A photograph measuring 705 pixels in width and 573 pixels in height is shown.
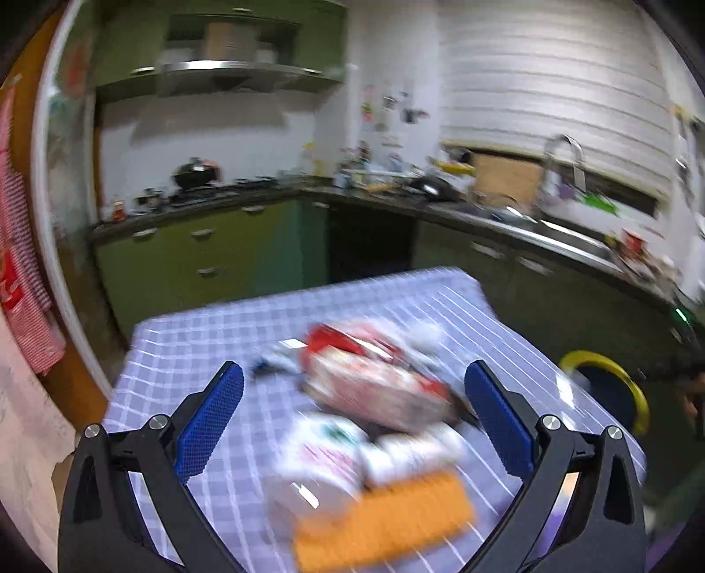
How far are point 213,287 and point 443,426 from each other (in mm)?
1515

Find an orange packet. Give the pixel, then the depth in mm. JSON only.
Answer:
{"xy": [388, 519], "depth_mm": 153}

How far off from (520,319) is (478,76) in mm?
1368

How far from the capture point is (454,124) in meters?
1.32

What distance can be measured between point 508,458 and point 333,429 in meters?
0.16

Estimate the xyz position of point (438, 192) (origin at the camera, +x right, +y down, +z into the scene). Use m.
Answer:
(0.432, -0.479, 1.213)

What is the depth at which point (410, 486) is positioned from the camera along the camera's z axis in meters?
0.18

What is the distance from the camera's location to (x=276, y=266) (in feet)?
5.52

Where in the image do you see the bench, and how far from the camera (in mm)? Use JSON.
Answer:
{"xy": [198, 334], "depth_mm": 375}

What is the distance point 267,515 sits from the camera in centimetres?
16.7

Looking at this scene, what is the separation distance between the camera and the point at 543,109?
2.893 ft

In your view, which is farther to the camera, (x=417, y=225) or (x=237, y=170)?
(x=237, y=170)

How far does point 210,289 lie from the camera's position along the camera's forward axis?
1431mm

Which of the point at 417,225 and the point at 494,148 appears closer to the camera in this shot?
the point at 417,225

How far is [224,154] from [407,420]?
6.635ft

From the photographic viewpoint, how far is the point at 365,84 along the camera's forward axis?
157.4cm

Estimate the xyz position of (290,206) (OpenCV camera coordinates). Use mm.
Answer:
(-365, -524, 1588)

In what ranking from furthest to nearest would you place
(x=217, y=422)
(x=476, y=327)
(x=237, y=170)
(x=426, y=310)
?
(x=237, y=170)
(x=426, y=310)
(x=476, y=327)
(x=217, y=422)

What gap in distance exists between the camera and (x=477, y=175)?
125.0 centimetres

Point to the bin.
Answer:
(635, 392)
